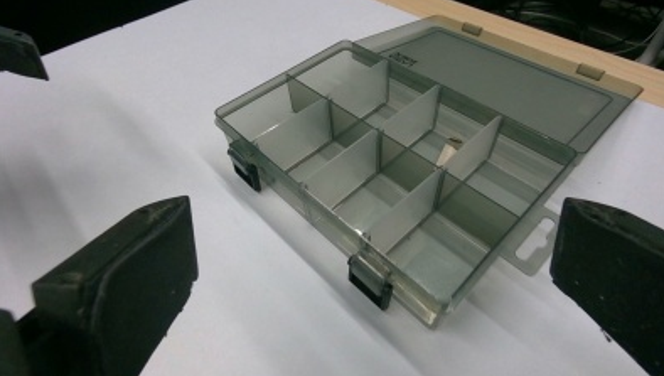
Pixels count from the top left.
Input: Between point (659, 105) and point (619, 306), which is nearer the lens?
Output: point (619, 306)
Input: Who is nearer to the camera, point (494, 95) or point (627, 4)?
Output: point (494, 95)
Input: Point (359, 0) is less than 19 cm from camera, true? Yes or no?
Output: no
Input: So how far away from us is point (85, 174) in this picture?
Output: 28.4 cm
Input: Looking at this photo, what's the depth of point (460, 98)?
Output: 24.9 cm
